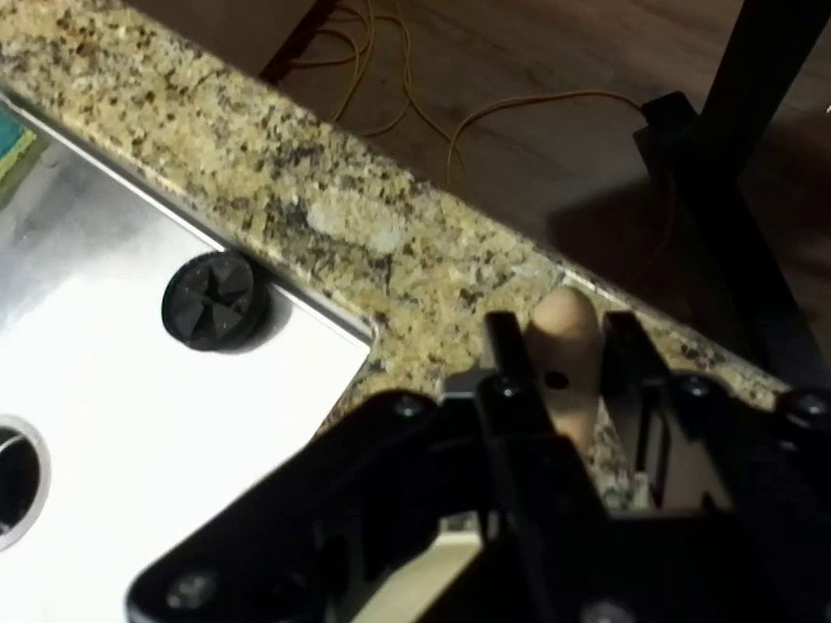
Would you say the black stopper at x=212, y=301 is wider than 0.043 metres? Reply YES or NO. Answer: YES
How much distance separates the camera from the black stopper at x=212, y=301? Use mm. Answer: The depth is 563 millimetres.
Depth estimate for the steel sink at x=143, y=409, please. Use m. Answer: Around 0.580 metres.
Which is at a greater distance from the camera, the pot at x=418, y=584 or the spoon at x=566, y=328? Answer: It's the pot.
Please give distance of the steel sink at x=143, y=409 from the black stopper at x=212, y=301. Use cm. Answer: approx 11.2 centimetres
